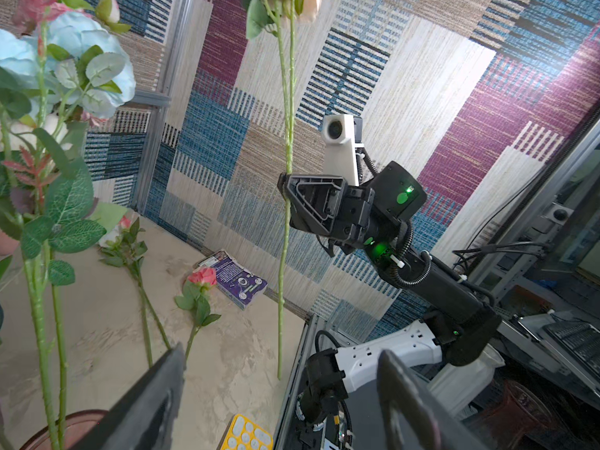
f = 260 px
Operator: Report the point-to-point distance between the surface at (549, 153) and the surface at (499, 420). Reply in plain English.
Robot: roughly 578 mm
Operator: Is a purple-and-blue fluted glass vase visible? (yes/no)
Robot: No.
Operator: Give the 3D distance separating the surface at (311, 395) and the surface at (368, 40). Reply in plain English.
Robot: The distance is about 739 mm.
